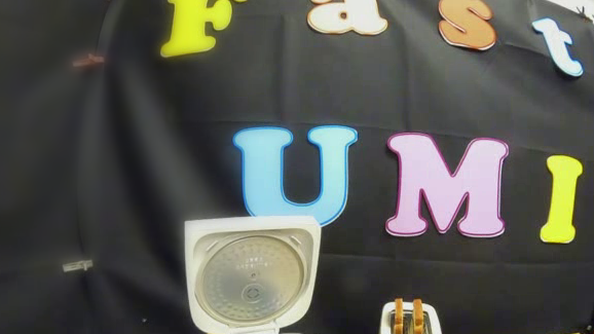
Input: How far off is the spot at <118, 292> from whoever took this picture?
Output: About 85.5 cm.
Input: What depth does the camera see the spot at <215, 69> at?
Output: About 91.7 cm.
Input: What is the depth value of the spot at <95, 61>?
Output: About 91.3 cm.
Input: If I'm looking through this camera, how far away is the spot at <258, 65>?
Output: About 90.6 cm.
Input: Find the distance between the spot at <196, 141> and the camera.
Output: About 91.0 cm.
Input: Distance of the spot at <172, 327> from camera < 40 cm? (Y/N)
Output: N.
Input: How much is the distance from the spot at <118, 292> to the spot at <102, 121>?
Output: About 63.3 cm.
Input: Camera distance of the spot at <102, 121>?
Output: About 91.9 cm.
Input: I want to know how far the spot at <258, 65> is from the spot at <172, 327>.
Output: About 96.0 cm.
